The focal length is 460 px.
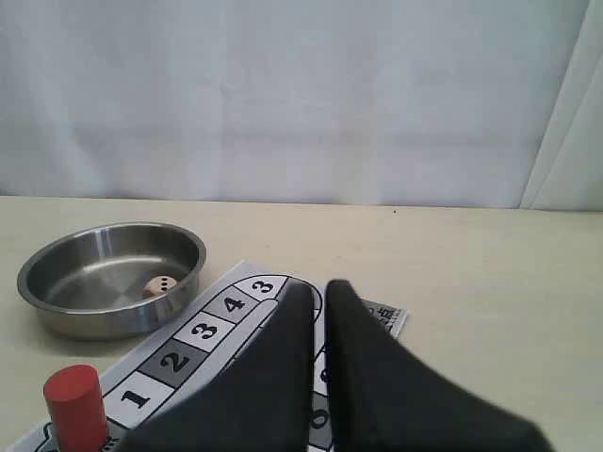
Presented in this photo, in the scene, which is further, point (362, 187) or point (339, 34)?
point (362, 187)

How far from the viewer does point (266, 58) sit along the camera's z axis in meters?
0.634

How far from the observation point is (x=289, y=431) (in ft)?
0.180

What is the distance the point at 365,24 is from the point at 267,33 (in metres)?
0.129

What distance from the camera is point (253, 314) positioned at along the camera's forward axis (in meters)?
0.476

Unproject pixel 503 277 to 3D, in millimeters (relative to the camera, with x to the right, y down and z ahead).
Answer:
(238, 82, 548)

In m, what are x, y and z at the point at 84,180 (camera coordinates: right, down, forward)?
(-0.336, -0.042, 0.726)

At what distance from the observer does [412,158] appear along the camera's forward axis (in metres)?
0.697

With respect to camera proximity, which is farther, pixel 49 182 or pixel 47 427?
pixel 49 182

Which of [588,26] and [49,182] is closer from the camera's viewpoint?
[588,26]

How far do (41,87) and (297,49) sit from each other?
1.194 feet

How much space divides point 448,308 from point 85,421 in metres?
0.350

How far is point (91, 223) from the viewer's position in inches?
25.73

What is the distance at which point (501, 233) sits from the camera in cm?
65.5

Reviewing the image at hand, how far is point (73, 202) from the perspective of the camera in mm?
719

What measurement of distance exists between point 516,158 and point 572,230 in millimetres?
127

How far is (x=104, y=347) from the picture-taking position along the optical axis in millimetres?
429
